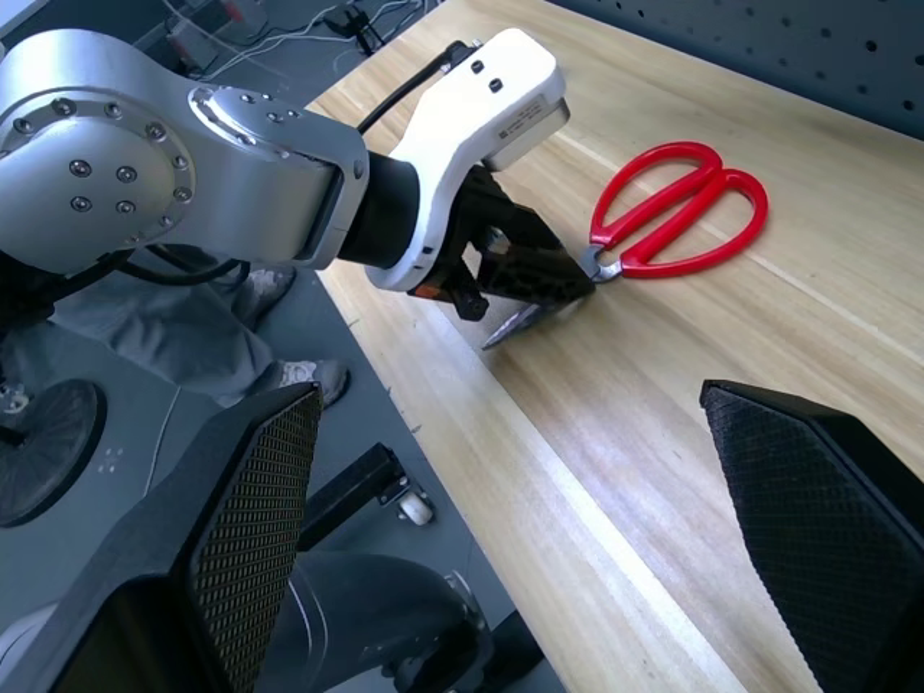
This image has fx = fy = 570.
<question>The red-handled scissors at pixel x=711, y=179 — how wide is it in reality?
Options: 0.025m | 0.090m | 0.171m | 0.048m</question>
<answer>0.090m</answer>
